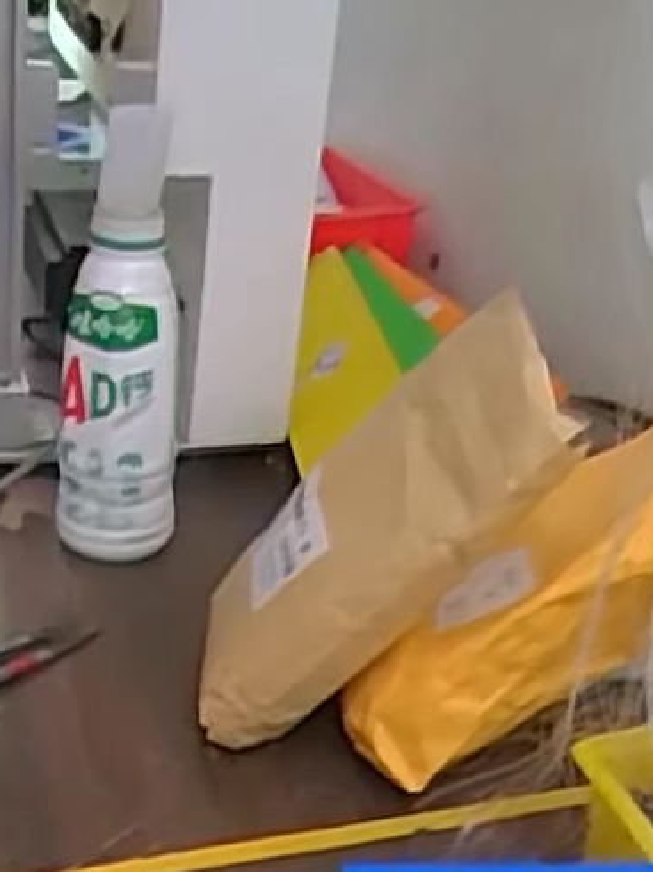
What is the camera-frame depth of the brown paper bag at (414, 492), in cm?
63.2
